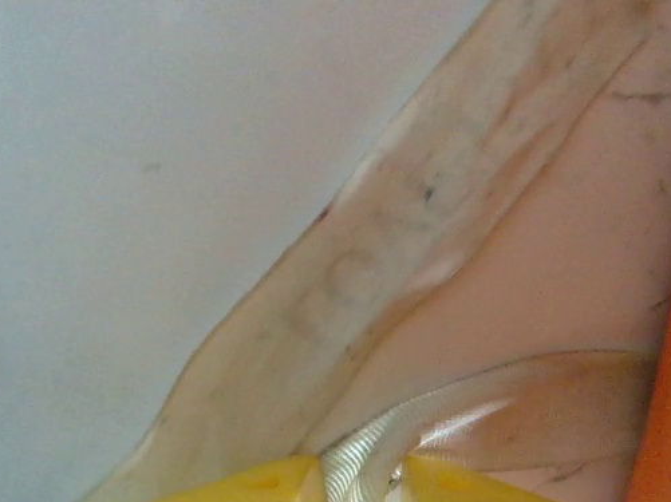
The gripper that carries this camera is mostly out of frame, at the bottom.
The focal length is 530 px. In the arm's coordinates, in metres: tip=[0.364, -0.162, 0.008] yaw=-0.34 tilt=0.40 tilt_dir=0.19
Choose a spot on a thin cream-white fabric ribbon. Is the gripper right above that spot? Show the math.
Thin cream-white fabric ribbon: pixel (368, 469)
Spot straight below the gripper: (358, 482)
Error right in the image ~ 0.002 m
Error up in the image ~ 0.003 m
Image right, in the arm's axes = (cos(yaw), sin(yaw)) = (cos(-0.34), sin(-0.34)) = (0.943, -0.333)
Image up, in the arm's axes = (-sin(yaw), cos(yaw)) = (0.333, 0.943)
Move = error right * image right + error up * image up = 0.002 * (0.943, -0.333) + 0.003 * (0.333, 0.943) = (0.003, 0.002) m
Target = tip + move = (0.364, -0.162) + (0.003, 0.002) = (0.367, -0.160) m
Distance to move = sqrt(0.003**2 + 0.002**2) = 0.004 m
Lined up (within 0.02 m)? 0.004 < 0.02, so yes
